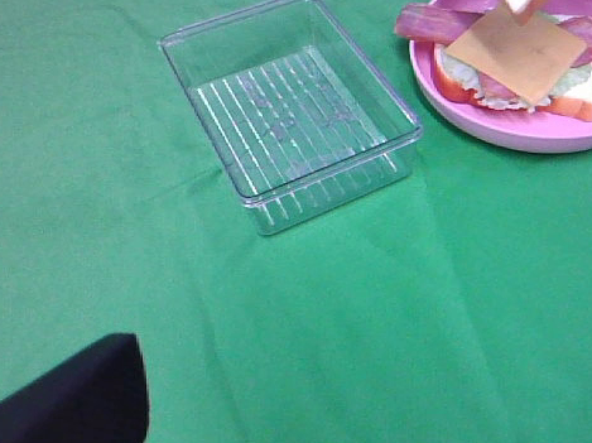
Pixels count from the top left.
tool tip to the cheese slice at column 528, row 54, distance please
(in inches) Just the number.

16.1

